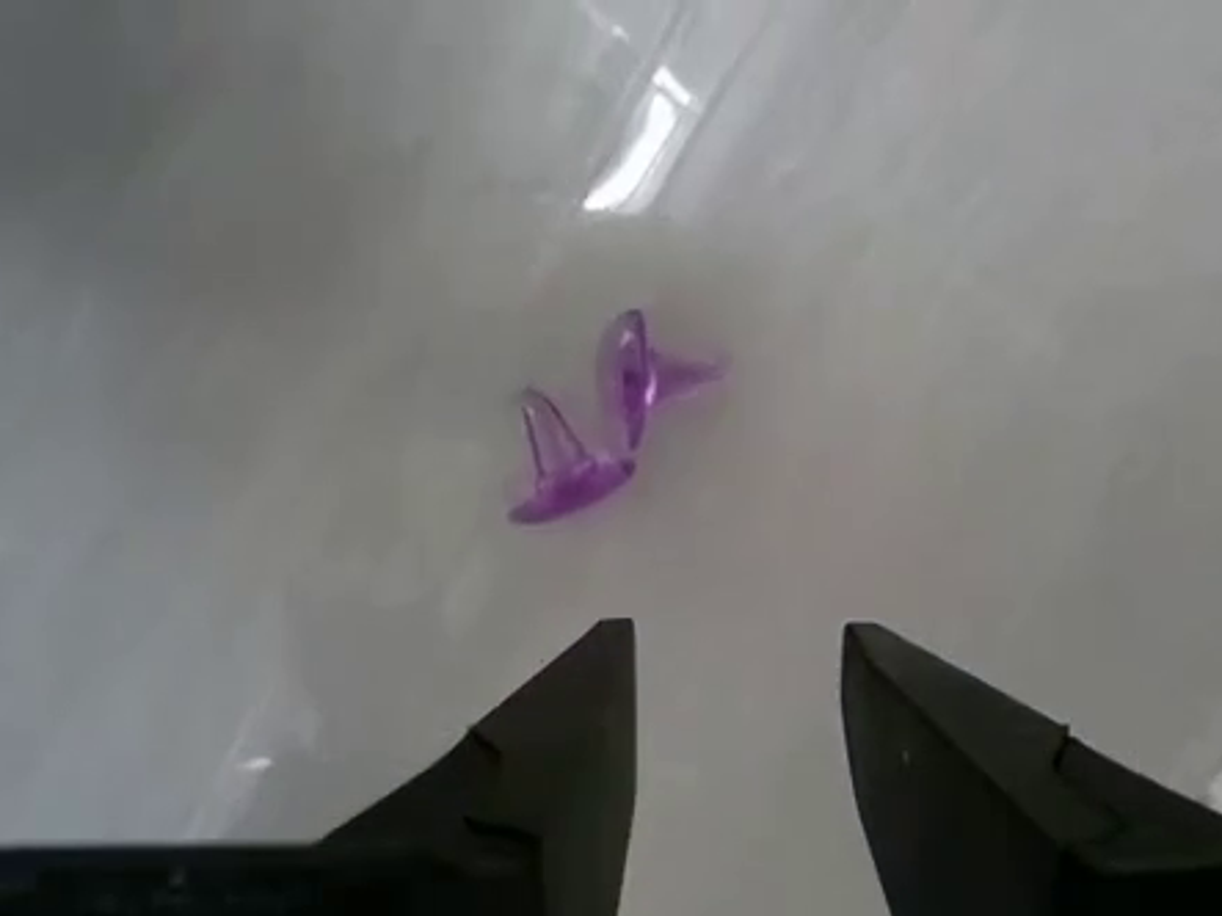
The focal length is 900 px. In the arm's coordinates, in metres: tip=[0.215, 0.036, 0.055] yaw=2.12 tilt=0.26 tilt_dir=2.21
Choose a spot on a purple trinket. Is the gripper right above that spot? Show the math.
Purple trinket: at (577, 492)
Going straight down, the gripper lands at: (623, 494)
Error right in the image ≈ -0.009 m
Error up in the image ≈ 0.001 m
Image right, in the arm's axes = (cos(yaw), sin(yaw)) = (cos(2.12), sin(2.12)) = (-0.522, 0.853)
Image up, in the arm's axes = (-sin(yaw), cos(yaw)) = (-0.853, -0.522)
Move = error right × image right + error up × image up = -0.009 × (-0.522, 0.853) + 0.001 × (-0.853, -0.522) = (0.004, -0.008) m
Goal = tip + move = (0.215, 0.036) + (0.004, -0.008) = (0.219, 0.028) m
Length of the move = √(0.004² + (-0.008)²) = 0.009 m
Lined up (within 0.02 m)? 0.009 < 0.02, so yes
